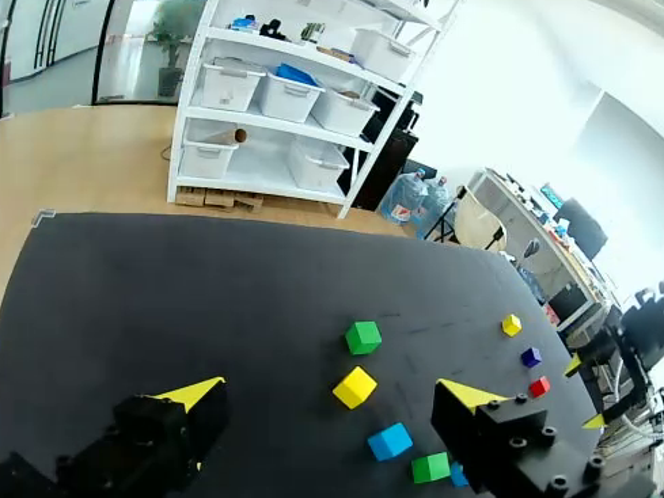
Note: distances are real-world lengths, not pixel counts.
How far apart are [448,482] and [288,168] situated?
1.823 metres

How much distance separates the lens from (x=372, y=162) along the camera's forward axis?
5.655 feet

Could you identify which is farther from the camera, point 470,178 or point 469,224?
point 470,178

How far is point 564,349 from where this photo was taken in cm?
60.0

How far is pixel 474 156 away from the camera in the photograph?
8.621ft

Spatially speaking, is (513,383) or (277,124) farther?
(277,124)

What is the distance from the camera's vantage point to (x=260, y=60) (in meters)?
1.385

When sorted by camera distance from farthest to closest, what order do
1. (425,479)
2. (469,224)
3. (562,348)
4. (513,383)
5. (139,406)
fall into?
(469,224)
(562,348)
(513,383)
(425,479)
(139,406)

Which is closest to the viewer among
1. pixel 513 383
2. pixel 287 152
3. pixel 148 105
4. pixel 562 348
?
pixel 513 383

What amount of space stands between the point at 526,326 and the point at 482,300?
0.575ft

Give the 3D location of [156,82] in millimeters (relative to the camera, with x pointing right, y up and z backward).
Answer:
(-1824, 1837, -2233)

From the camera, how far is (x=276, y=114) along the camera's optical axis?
1308 millimetres

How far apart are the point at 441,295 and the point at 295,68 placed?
1.479 metres

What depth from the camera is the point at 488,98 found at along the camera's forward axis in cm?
219.1

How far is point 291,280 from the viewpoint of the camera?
0.379 meters

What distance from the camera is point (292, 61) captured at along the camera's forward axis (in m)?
1.452

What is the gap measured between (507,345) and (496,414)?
546 millimetres

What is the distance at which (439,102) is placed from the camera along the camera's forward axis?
217.8 centimetres

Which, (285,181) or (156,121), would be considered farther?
(156,121)

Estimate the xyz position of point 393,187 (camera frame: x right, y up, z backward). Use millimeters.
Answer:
(471, 479, -2155)

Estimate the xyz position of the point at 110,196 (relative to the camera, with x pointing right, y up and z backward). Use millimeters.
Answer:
(-1259, 343, -1261)

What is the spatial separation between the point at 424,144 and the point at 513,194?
0.960 meters

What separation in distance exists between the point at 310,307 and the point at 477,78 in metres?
2.736
